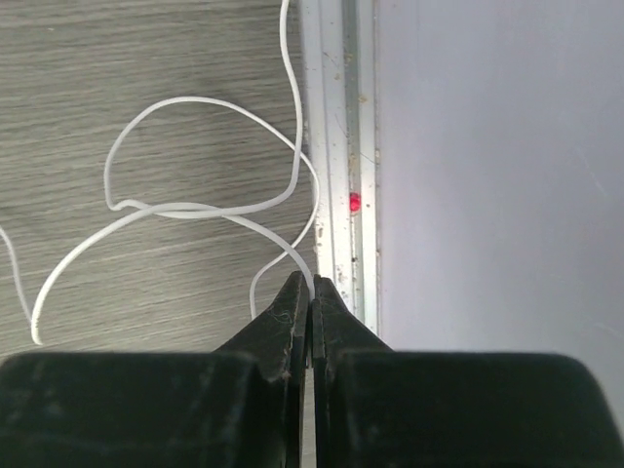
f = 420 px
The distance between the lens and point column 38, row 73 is 16cm.
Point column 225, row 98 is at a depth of 18cm.
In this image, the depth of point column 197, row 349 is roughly 22cm.
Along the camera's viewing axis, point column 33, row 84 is 16cm out.
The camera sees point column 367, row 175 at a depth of 25cm.
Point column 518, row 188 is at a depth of 14cm.
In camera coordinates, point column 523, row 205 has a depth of 14cm.
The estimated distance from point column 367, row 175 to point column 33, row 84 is 17cm.
